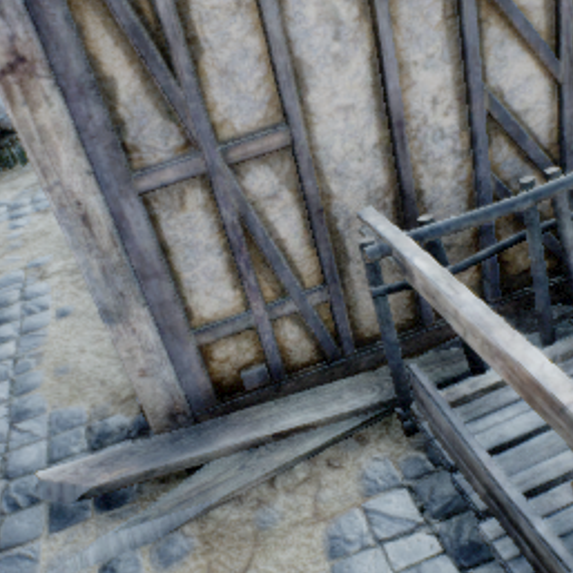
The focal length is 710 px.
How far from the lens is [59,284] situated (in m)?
5.76

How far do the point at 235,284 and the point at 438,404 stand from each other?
1150 millimetres

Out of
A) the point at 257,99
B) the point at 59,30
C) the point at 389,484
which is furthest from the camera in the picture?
the point at 389,484

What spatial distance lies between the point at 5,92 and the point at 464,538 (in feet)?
8.67

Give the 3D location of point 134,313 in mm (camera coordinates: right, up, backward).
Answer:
(-741, -126, -3494)

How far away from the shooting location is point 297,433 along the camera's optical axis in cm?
369

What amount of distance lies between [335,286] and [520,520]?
149cm

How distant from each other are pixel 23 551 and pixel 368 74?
112 inches

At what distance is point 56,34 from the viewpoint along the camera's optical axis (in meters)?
2.78

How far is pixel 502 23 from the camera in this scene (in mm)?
3277

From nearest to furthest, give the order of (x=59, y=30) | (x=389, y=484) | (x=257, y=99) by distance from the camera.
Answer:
1. (x=59, y=30)
2. (x=257, y=99)
3. (x=389, y=484)

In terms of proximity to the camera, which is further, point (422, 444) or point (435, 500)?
point (422, 444)

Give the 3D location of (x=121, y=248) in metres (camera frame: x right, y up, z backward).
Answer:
(-0.77, 0.18, -3.31)

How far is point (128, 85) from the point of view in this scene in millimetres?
2977

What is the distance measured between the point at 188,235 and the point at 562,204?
1.78 meters

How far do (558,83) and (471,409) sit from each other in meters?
1.65

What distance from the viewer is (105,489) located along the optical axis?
3.67m

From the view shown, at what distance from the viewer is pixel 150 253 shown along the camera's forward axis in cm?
334

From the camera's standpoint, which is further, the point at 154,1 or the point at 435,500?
the point at 435,500

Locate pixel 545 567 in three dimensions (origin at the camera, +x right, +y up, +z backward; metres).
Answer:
(0.94, -1.01, -2.60)

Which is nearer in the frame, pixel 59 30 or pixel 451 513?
pixel 59 30

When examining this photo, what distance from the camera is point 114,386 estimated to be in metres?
4.47

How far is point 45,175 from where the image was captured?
3052mm
